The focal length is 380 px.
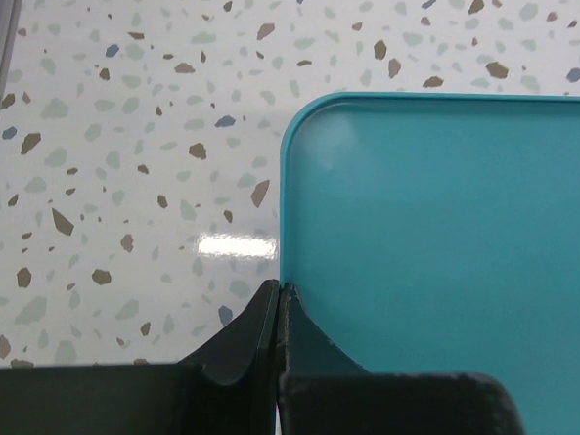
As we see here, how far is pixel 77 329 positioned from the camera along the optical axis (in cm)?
34.7

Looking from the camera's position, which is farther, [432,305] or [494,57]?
[494,57]

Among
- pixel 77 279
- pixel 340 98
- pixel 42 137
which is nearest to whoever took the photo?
pixel 340 98

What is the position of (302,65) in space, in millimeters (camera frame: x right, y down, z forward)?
(13, -148, 375)

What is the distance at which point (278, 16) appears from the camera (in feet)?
1.272

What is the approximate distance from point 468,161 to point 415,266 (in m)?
0.049

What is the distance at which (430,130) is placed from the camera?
0.156 m

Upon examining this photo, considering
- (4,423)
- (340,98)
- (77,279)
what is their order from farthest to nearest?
(77,279)
(340,98)
(4,423)

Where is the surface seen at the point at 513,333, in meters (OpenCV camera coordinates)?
(0.100, 0.052, 0.166)

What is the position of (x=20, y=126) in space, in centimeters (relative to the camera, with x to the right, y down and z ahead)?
(-27.1, -9.1, 39.0)

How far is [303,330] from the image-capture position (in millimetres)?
92

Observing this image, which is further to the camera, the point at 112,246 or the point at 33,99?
the point at 33,99

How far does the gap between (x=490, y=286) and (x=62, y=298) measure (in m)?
0.357

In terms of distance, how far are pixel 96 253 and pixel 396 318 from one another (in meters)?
0.299

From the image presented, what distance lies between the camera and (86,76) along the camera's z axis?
1.292 feet

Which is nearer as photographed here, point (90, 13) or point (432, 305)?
point (432, 305)

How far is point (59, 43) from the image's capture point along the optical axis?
40.4cm

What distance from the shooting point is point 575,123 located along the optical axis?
0.504 feet

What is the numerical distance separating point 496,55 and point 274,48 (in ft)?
0.705

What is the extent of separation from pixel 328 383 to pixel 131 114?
0.401 metres

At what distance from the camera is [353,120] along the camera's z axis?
6.16 inches

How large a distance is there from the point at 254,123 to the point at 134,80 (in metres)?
0.133

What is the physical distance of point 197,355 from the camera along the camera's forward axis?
0.262ft
